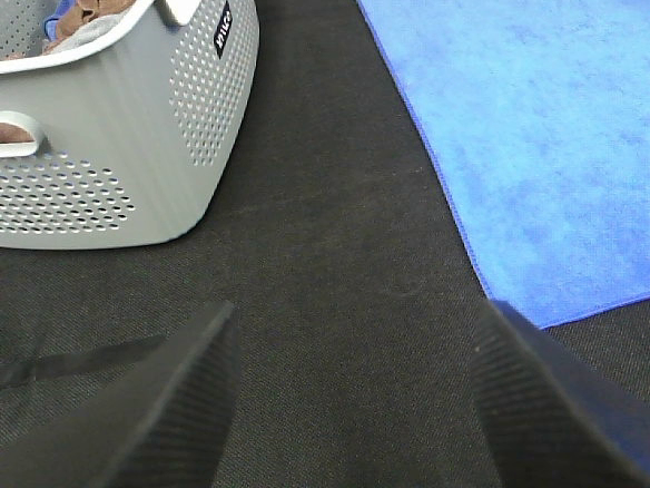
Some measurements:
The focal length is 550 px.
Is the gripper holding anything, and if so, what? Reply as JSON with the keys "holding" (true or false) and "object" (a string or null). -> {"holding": false, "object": null}
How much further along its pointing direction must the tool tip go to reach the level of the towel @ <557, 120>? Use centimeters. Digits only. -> 39.3
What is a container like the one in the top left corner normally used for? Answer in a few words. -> Holding laundry
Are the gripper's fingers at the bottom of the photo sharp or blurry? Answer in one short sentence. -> The gripper's fingers look blurry.
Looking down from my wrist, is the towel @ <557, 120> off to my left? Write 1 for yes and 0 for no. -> 0
